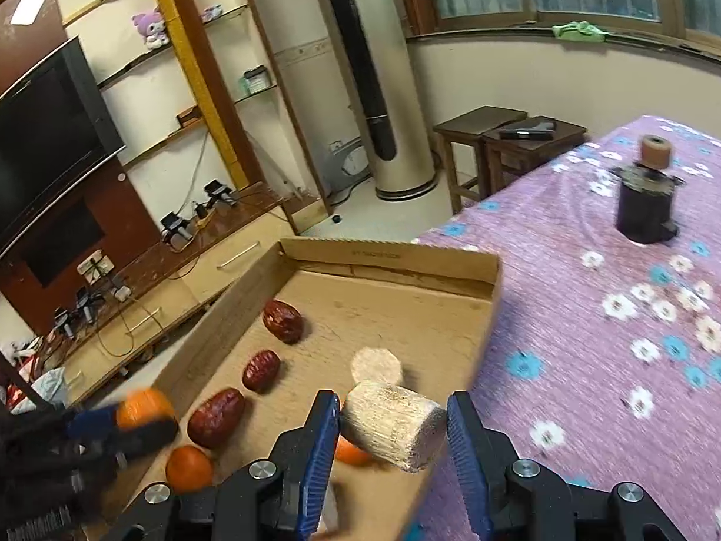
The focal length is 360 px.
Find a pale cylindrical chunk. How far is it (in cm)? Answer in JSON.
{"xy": [394, 425], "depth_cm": 11.1}
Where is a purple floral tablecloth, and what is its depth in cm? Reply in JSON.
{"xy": [676, 372], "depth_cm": 18.3}
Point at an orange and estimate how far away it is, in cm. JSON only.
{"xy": [143, 405], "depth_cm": 15.1}
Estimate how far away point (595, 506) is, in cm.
6.6
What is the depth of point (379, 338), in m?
0.254
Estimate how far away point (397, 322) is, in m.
0.260
